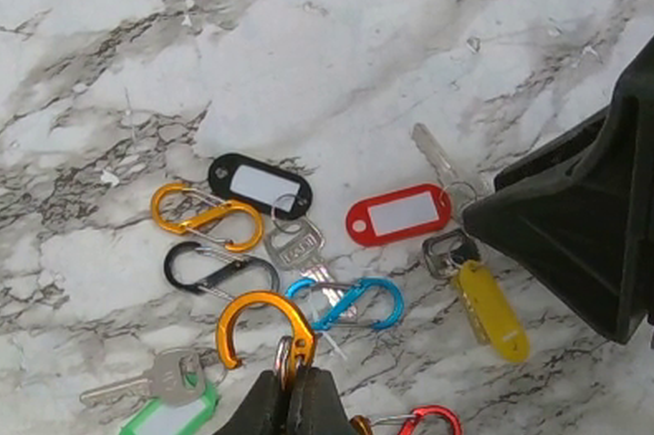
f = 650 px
If a tool sweeps the blue S-shaped carabiner at (353, 291) rightward in the camera image, does the blue S-shaped carabiner at (353, 291) get closer to the green tag at (161, 427)? Answer: no
From the camera's view, would pushing the green tag at (161, 427) on its right side make it slide toward the yellow tag at (492, 320)? Answer: no
If a banner gradually covered the image from the bottom up, which of the yellow tag at (492, 320) or the red carabiner at (419, 412) would be hidden first? Answer: the red carabiner
If a tape measure were stretched from the yellow tag at (492, 320) to the blue S-shaped carabiner at (353, 291), which way would it unroll in the image, left or right? Answer: left
If rows were numbered upward starting from the bottom edge, which of the yellow tag at (492, 320) or the green tag at (161, 427) would be in a lower-numbered row? Answer: the green tag
Taking the top-left corner as the origin, which would have the minimum y pixel coordinate, the red carabiner at (419, 412) or the blue S-shaped carabiner at (353, 291)? Answer: the blue S-shaped carabiner
